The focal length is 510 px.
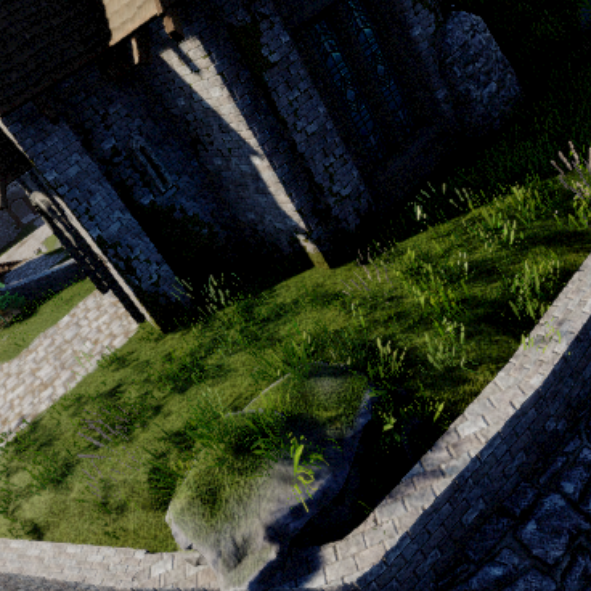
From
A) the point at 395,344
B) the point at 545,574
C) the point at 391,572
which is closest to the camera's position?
the point at 391,572

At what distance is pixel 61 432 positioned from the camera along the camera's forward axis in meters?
11.0

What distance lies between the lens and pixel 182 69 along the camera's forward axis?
8.98 metres

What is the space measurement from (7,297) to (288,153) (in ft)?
44.6

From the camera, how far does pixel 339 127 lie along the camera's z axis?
10065 mm

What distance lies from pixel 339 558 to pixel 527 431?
2739 mm

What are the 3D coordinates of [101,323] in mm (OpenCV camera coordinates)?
(-5426, 736, 14064)

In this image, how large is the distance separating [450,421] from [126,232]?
7.24 meters

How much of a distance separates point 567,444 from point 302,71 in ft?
22.8

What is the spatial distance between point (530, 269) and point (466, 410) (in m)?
2.49

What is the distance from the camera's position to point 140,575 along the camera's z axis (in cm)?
750

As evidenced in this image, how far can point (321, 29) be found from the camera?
9448 mm

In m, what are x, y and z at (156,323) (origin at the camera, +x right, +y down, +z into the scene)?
(-3.22, 0.59, 11.71)

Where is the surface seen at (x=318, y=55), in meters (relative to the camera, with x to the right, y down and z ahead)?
(0.45, -4.70, 9.53)

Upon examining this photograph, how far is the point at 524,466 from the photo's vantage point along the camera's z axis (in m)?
7.22

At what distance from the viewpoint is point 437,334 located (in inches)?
324

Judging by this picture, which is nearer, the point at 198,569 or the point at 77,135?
the point at 198,569

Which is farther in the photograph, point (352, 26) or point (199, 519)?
point (352, 26)

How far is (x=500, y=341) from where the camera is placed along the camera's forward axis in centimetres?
790

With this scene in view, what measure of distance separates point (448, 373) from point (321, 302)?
2963mm

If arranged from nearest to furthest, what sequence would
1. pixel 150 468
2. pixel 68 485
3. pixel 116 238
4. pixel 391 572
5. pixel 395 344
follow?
pixel 391 572
pixel 395 344
pixel 150 468
pixel 68 485
pixel 116 238

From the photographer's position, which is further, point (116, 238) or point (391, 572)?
point (116, 238)

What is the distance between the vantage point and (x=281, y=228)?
1090 centimetres
